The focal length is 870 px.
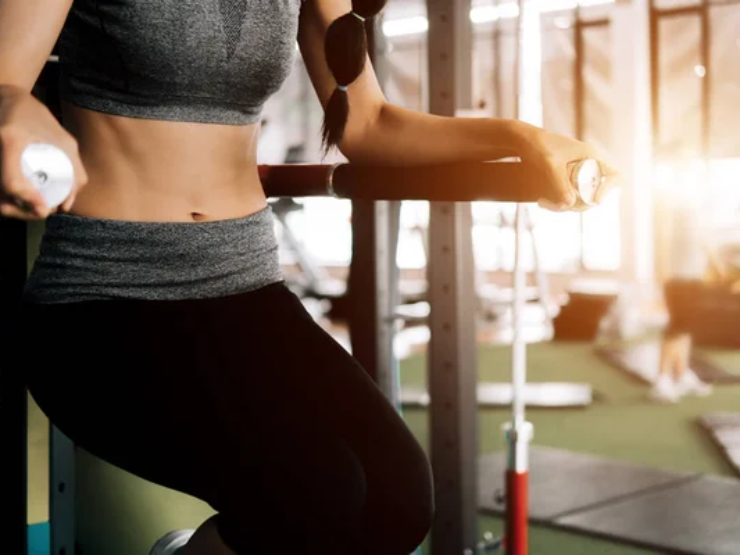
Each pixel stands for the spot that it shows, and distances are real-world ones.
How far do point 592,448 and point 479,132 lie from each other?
2.56 m

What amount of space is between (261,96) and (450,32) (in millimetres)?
855

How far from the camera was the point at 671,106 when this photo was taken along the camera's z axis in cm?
766

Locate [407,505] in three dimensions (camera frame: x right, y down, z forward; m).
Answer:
(0.04, 0.26, 0.98)

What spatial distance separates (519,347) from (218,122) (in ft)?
1.66

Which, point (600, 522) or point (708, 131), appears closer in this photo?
point (600, 522)

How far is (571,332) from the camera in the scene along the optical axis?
628cm

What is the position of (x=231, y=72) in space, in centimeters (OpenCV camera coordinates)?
(-16, -23, 100)

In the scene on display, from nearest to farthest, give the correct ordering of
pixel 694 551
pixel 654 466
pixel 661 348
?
pixel 694 551 < pixel 654 466 < pixel 661 348

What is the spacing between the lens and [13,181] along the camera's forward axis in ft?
1.83

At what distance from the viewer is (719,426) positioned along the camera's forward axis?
3513 millimetres

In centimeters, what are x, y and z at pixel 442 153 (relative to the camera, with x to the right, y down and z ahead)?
(9, -15, 106)

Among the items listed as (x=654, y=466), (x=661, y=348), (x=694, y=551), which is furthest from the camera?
(x=661, y=348)

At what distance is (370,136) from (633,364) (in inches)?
168

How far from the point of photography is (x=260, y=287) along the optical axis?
104 cm

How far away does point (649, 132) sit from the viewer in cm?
738

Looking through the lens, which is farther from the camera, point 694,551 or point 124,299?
point 694,551

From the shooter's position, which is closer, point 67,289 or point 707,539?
point 67,289

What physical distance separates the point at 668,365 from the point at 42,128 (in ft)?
15.6

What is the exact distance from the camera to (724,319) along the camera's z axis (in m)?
6.04

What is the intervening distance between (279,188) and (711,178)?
679 cm

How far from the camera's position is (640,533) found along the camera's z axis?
2353 mm

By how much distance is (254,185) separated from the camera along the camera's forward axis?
3.63 ft
